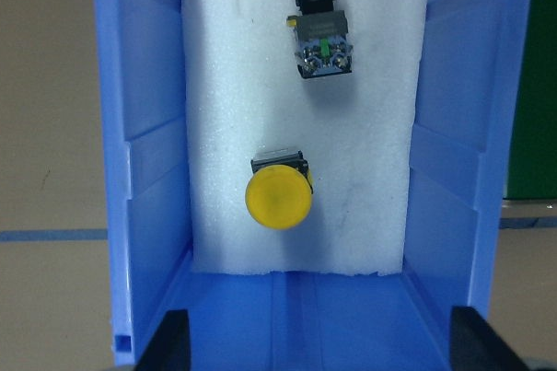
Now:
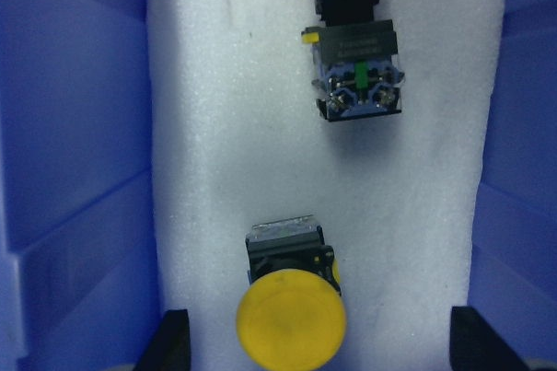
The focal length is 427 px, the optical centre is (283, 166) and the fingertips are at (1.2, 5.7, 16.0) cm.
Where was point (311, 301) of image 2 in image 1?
[290, 183]
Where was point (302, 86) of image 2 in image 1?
[288, 56]
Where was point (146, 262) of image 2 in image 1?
[183, 179]
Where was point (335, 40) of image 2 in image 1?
[307, 24]
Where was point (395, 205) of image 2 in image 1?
[354, 140]
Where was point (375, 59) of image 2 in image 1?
[333, 36]
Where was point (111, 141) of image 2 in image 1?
[164, 92]
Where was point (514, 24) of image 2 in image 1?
[433, 10]
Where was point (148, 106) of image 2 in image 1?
[183, 71]
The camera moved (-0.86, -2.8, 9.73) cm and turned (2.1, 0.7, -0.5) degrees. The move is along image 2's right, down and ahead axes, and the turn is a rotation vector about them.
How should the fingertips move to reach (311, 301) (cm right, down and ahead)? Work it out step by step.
In image 1: (290, 183)
Lens distortion: small
Without the rotation = (290, 183) rotated by (-2.1, -0.7, 0.5) degrees = (285, 199)
Parallax in y = 199 − 301 = -102 px
Pixels from centre = 199 − 166 = 33 px
Depth = (focal length × move down − pixels from centre × move ahead) / parallax = (427 × (-2.8) − 33 × 9.73) / (-102) = (-1195.6 − 321.09) / (-102) = -1516.69 / (-102) = 14.9 cm
Right of the camera = (x − centre x) × depth / focal length = (311 − 283) × 14.9 / 427 = 1.0 cm
Down from the camera = (y − centre y) × depth / focal length = (301 − 166) × 14.9 / 427 = 4.7 cm
From the fingertips = (right, down, depth) − fingertips = (1.0, 4.7, 14.9) − (1.2, 5.7, 16.0) = (-0.2, -1.0, -1.1) cm
Between the fingers? maybe
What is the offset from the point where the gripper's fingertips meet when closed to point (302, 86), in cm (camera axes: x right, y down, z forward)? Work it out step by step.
In image 1: (288, 56)
Lens distortion: small
Without the rotation = (288, 56) rotated by (-2.1, -0.7, 0.5) degrees = (284, 73)
Parallax in x = 284 − 302 = -18 px
Pixels from centre = 284 − 283 = 1 px
Depth = (focal length × move right − pixels from centre × move ahead) / parallax = (427 × (-0.86) − 1 × 9.73) / (-18) = (-367.22 − 9.73) / (-18) = -376.95 / (-18) = 20.9 cm
Right of the camera = (x − centre x) × depth / focal length = (302 − 283) × 20.9 / 427 = 0.9 cm
Down from the camera = (y − centre y) × depth / focal length = (86 − 166) × 20.9 / 427 = -3.9 cm
From the fingertips = (right, down, depth) − fingertips = (0.9, -3.9, 20.9) − (1.2, 5.7, 16.0) = (-0.3, -9.6, 4.9) cm
Between the fingers? no
